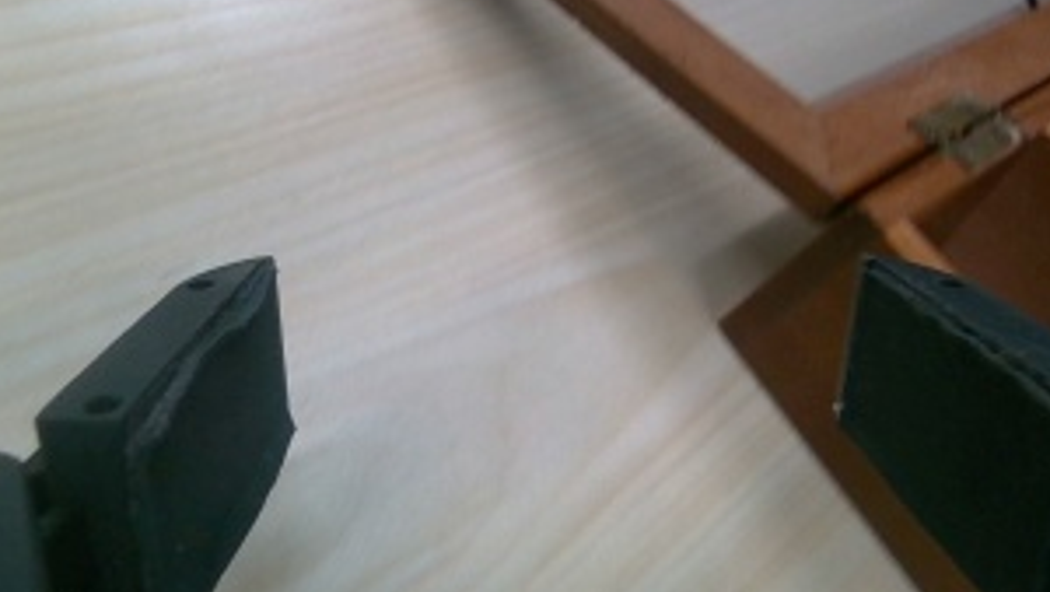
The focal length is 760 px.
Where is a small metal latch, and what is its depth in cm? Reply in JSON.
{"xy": [967, 127], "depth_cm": 15.4}
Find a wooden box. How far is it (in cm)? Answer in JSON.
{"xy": [1013, 159], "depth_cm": 16.4}
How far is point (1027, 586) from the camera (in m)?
0.065
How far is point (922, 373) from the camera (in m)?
0.080
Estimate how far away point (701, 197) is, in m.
0.195
